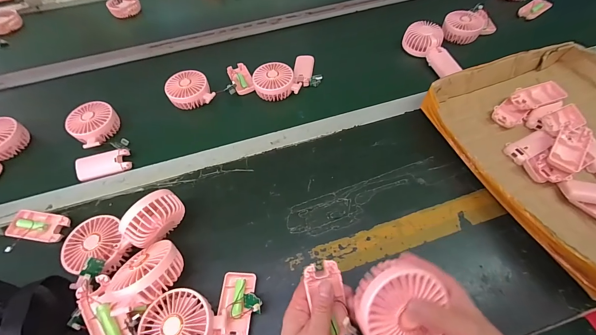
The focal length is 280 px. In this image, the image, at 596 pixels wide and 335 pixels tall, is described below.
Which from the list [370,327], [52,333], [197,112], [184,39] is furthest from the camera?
[184,39]

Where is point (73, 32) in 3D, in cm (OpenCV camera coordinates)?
(-75.9, -45.7, 94.5)

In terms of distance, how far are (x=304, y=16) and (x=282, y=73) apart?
271 millimetres

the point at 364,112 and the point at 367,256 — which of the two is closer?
the point at 367,256

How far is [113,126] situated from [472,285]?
686 mm

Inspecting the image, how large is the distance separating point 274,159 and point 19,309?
388 mm

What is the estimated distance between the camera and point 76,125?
53.4cm

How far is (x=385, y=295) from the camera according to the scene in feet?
0.859

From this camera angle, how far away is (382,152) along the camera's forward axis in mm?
523

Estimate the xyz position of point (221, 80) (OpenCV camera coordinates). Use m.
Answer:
(-0.173, -0.198, 0.633)

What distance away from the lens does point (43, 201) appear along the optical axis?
0.502m

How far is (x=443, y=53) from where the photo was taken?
0.616m

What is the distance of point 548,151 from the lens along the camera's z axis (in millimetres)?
451

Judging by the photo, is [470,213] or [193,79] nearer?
[470,213]

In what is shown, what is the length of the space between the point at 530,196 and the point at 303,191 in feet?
1.221

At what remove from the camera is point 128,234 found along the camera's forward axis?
38.4 centimetres

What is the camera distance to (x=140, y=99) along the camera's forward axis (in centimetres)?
72.1

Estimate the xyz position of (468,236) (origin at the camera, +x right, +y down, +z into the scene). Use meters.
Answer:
(0.260, 0.105, 0.423)

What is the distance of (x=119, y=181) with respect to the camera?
1.665ft

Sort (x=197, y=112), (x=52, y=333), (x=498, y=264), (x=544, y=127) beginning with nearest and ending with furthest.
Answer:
(x=52, y=333), (x=498, y=264), (x=544, y=127), (x=197, y=112)

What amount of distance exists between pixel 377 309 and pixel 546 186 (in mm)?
384

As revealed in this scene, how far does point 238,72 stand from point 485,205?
0.553 metres
